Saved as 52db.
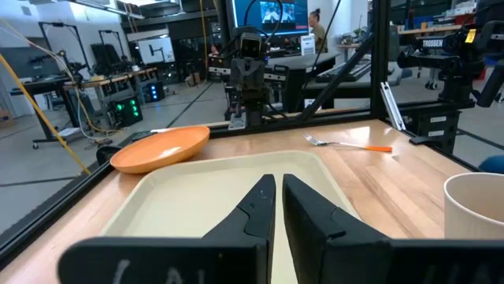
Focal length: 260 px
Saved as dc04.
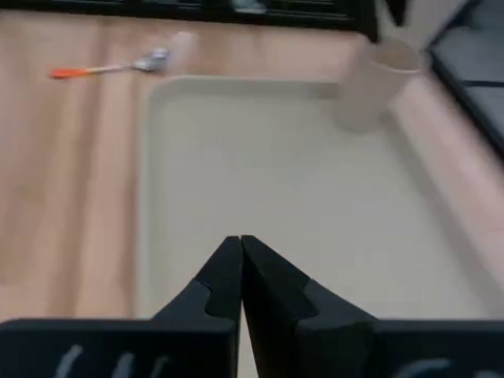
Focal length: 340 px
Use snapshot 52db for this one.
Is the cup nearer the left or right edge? right
